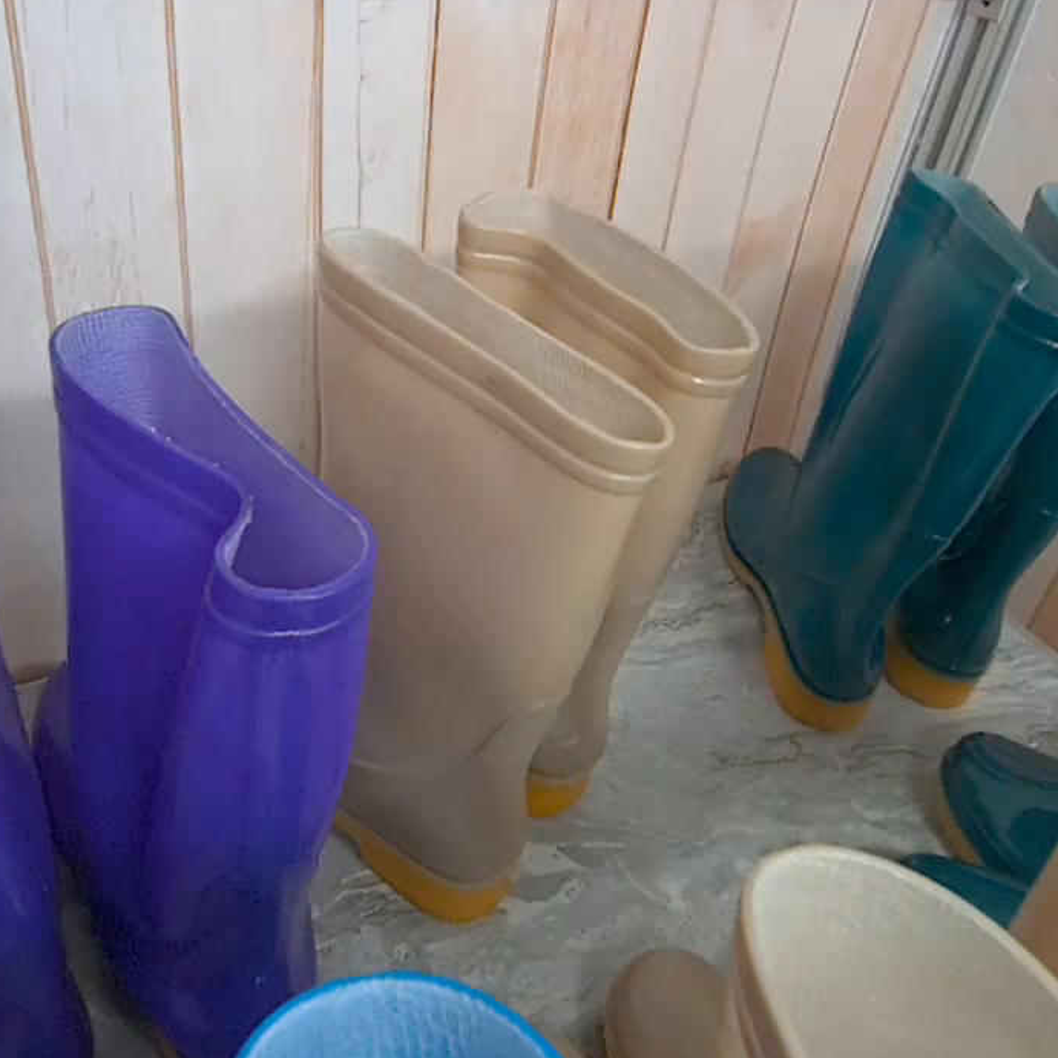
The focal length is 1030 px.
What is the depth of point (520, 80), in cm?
56.6
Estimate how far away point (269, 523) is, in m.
0.278
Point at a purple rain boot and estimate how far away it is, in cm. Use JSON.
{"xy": [207, 684], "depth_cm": 26.8}
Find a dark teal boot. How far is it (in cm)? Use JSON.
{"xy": [974, 327], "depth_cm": 47.5}
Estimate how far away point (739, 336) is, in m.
0.382
